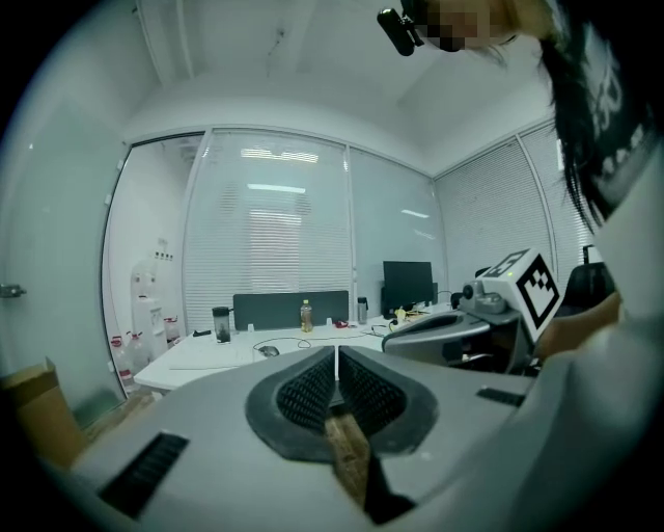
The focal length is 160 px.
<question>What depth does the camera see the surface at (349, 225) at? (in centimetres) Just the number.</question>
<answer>128.1</answer>
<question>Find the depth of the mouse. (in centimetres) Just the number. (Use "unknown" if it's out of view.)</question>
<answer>63.9</answer>
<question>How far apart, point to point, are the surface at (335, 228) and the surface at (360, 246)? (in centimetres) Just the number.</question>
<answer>26.0</answer>
